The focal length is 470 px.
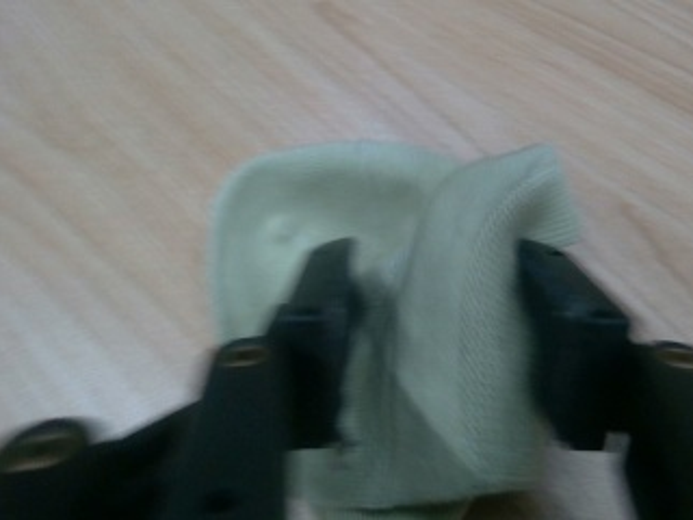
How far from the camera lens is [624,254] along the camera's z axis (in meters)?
0.113

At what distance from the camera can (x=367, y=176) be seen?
0.101 metres

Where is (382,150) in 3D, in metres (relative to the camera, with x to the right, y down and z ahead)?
(0.008, -0.024, 0.102)

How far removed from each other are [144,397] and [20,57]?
128mm

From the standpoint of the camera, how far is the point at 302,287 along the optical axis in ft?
0.269

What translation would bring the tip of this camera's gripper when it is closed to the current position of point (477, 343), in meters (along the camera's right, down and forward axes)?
(0.005, 0.008, -0.030)

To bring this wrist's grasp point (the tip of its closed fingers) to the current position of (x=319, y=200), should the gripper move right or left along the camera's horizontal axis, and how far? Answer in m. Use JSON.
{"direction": "left", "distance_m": 0.024}

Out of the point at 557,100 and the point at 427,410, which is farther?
the point at 557,100

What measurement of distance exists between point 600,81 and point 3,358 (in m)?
0.179

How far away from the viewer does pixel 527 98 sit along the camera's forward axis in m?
0.136

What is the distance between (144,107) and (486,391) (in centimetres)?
13.2

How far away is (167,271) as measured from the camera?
0.417ft

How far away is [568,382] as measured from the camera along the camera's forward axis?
6.9 centimetres

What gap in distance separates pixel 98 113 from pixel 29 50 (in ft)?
0.136

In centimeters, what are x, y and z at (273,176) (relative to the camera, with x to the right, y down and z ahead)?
(-1.6, -1.9, 10.8)

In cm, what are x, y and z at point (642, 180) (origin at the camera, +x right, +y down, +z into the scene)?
(8.0, -2.2, 12.1)

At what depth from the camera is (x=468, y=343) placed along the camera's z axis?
3.22 inches

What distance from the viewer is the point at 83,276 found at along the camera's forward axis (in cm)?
12.9

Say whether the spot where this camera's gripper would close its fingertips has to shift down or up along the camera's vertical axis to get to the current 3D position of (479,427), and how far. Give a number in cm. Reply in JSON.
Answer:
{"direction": "down", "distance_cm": 2.2}

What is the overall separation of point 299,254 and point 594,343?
0.060 metres

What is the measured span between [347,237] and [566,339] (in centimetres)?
4.9

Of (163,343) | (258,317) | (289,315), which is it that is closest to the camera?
(289,315)

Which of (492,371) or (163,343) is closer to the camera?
(492,371)

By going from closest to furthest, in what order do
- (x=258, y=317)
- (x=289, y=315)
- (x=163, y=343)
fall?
(x=289, y=315) < (x=258, y=317) < (x=163, y=343)

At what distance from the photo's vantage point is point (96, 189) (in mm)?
140

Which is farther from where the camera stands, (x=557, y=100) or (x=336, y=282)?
(x=557, y=100)

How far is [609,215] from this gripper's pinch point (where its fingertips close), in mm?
54
